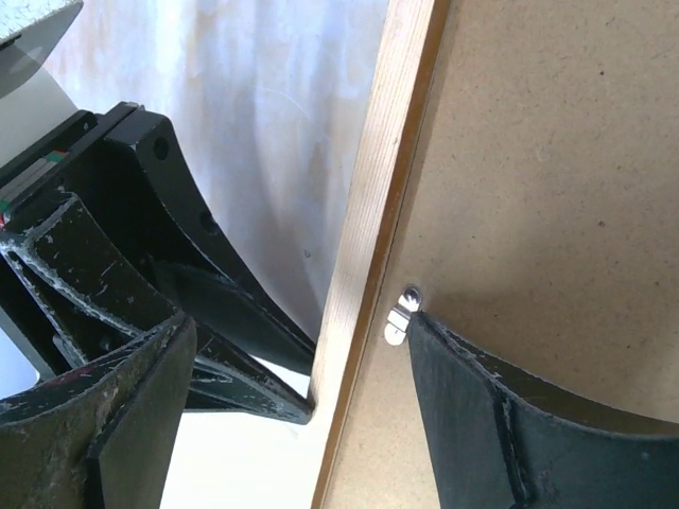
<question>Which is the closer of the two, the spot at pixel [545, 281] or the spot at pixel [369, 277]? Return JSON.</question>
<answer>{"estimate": "spot at pixel [545, 281]"}</answer>
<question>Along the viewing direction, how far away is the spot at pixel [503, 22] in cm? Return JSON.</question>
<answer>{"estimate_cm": 12.0}</answer>
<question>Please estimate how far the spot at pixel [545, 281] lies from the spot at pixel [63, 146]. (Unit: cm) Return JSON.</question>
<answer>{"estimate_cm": 14.9}</answer>
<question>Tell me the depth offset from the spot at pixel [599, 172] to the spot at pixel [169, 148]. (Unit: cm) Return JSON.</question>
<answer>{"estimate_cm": 4.1}</answer>
